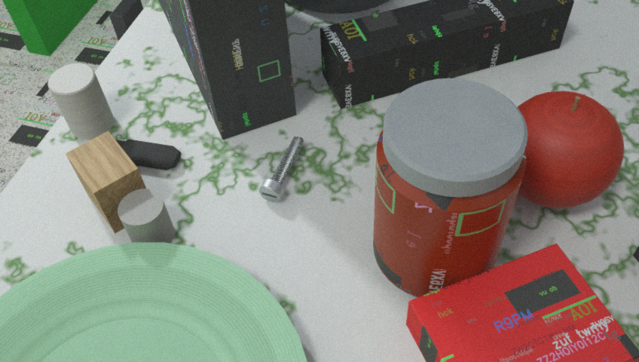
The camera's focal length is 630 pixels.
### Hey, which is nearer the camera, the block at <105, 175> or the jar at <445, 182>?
jar

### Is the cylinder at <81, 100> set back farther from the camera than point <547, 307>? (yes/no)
Yes

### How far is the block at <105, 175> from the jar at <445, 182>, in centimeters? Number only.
20.7

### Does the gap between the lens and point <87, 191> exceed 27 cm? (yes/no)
Yes

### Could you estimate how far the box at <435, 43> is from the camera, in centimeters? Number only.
44.2

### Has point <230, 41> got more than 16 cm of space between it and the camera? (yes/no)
Yes

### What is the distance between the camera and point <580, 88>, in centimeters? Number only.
46.3

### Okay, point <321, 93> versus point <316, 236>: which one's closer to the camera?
point <316, 236>

